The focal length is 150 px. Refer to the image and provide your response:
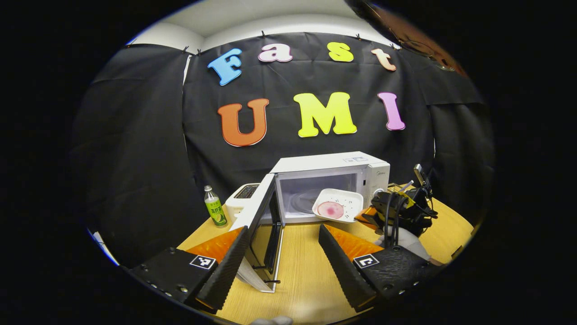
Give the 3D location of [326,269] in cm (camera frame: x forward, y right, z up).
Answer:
(26.8, 10.2, -30.8)

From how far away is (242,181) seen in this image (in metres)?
0.800

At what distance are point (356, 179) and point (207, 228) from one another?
0.624 meters

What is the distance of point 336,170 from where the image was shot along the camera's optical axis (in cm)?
42.4

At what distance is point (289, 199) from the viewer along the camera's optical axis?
23.54 inches

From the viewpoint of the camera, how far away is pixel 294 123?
0.766 meters

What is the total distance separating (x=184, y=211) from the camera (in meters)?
0.670

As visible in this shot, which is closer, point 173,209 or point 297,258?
point 297,258

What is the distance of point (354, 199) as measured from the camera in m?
0.421

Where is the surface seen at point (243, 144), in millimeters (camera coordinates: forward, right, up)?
(769, -239, 126)

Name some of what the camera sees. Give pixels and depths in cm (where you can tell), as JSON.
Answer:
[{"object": "green-labelled bottle", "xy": [212, 206], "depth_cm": 47.3}, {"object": "white microwave", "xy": [333, 169], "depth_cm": 42.3}, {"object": "white toaster", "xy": [241, 198], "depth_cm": 45.1}, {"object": "white plate", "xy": [338, 205]}]

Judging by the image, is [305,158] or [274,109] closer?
[305,158]

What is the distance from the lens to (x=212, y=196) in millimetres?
480

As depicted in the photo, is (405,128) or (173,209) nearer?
(173,209)

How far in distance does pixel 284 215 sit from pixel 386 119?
2.745 feet

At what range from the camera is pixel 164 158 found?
579mm

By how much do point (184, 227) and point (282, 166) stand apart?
0.768 m

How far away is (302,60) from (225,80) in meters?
0.507
